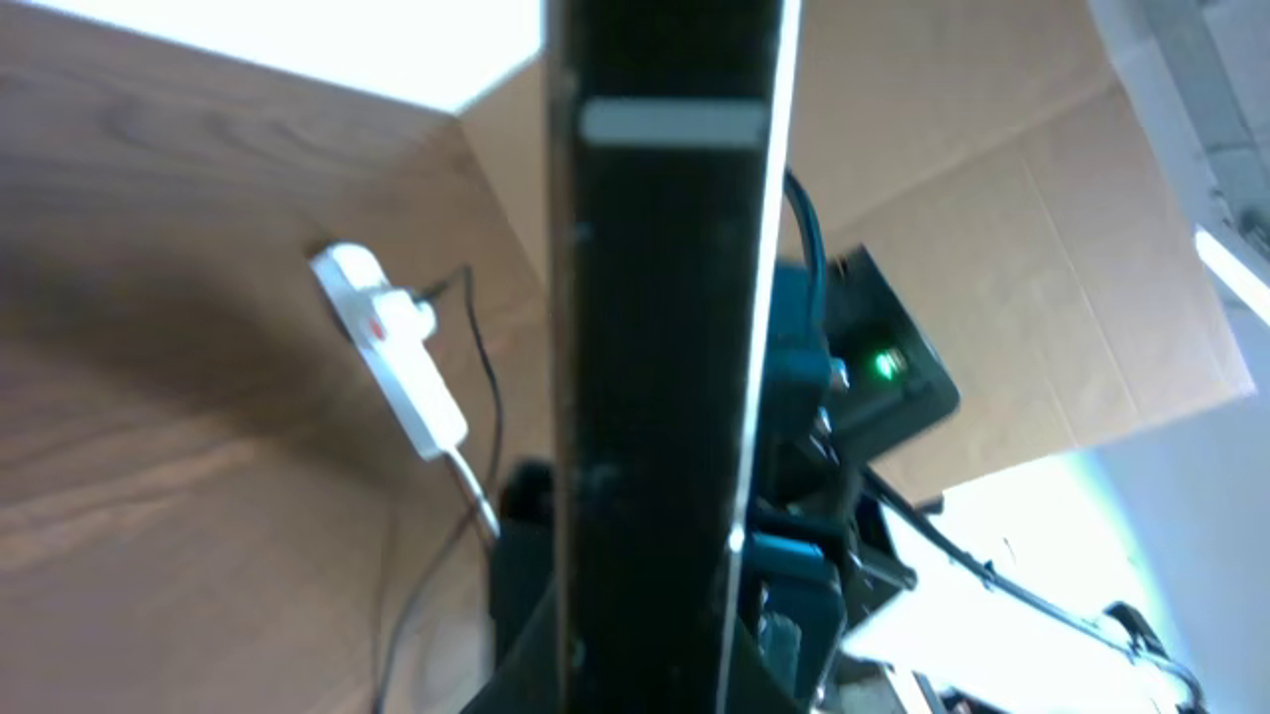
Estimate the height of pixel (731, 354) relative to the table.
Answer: Around 38.5 cm.
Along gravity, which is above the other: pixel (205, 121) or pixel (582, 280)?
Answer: Pixel (582, 280).
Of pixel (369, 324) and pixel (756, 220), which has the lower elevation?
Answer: Pixel (369, 324).
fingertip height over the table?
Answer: Around 35.0 cm.
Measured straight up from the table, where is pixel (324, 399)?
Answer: Around 0.0 cm.
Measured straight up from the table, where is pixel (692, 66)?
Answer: Around 39.2 cm.
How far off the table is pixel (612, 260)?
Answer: Around 38.1 cm.
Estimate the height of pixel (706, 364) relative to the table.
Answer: Around 38.3 cm.
